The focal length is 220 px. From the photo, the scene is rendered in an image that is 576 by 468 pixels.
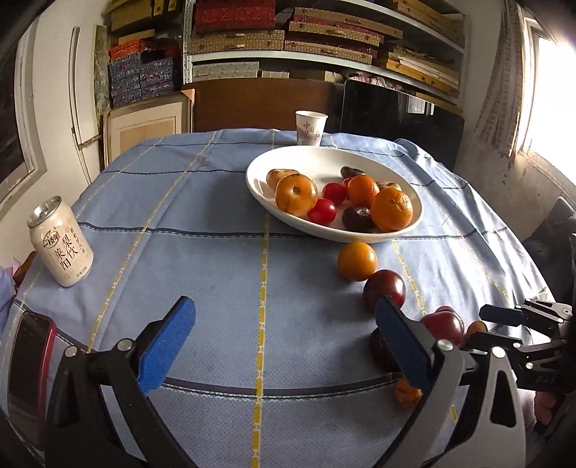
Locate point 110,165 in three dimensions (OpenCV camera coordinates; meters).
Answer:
(-0.408, -0.169, 0.378)

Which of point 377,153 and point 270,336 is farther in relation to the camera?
point 377,153

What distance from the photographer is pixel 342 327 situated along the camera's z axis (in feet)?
0.564

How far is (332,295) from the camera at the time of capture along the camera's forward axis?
196mm

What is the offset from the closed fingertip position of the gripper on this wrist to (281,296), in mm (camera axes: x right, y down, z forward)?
(-3, 18, 62)

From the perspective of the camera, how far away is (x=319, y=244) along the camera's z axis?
9.65 inches

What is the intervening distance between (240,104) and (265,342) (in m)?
1.283

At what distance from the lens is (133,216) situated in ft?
0.855

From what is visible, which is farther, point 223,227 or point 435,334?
point 223,227

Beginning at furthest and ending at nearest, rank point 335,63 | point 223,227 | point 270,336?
1. point 335,63
2. point 223,227
3. point 270,336

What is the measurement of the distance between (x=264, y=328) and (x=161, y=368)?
0.108m

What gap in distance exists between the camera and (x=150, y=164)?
0.391m

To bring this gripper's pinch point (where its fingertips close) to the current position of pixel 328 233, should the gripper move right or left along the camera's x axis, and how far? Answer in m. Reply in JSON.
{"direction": "right", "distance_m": 0.042}

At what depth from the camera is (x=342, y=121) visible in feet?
3.682

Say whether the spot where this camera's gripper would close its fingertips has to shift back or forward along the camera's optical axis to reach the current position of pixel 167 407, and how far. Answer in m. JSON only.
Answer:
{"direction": "back", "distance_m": 0.023}

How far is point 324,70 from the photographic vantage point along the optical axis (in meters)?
1.057

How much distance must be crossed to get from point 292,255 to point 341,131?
1172mm

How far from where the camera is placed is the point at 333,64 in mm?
1044

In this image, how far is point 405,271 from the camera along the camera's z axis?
224 mm

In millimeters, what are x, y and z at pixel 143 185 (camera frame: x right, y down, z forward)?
(-246, -90, 324)

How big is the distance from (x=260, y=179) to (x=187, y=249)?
14.5 cm

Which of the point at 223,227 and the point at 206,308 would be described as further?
the point at 223,227

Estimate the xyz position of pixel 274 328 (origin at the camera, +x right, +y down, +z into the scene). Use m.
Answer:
(-0.008, 0.074, 0.169)

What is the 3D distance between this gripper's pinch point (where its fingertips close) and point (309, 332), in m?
0.060

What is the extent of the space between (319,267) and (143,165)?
0.420 m

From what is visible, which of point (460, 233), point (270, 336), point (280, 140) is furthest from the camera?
point (280, 140)

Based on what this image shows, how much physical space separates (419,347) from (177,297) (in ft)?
0.622
